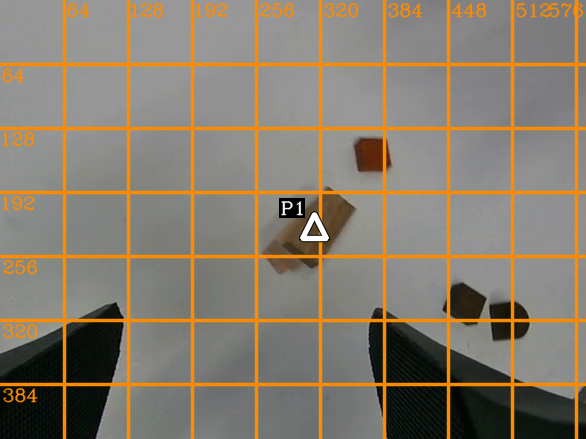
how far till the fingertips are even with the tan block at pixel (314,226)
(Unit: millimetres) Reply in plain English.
Roughly 160 mm ahead of the tips.
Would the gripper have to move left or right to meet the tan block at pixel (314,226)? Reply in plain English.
Right.
